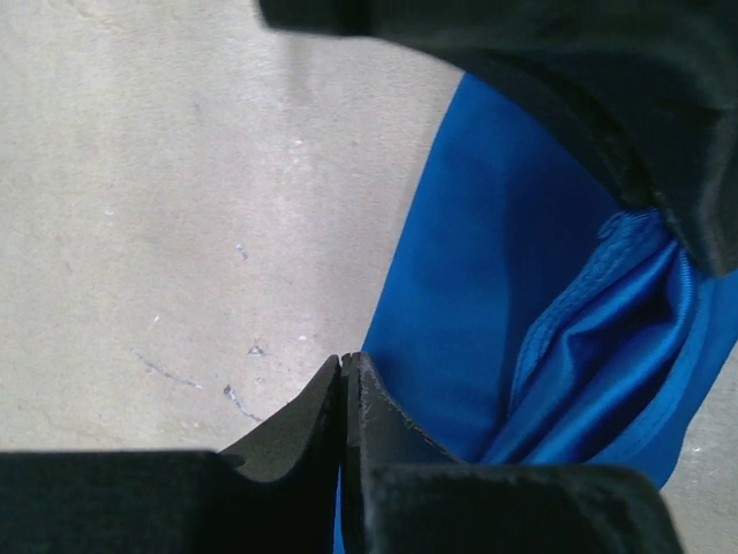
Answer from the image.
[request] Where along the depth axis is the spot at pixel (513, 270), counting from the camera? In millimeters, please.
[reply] approx. 155 millimeters
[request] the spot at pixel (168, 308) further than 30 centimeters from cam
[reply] no
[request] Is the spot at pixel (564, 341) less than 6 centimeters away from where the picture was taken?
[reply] no
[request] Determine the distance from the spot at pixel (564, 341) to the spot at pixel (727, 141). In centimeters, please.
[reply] approx. 7.0 centimeters
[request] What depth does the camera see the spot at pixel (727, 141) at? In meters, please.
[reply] approx. 0.073 meters
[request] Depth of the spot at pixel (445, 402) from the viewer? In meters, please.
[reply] approx. 0.163 meters
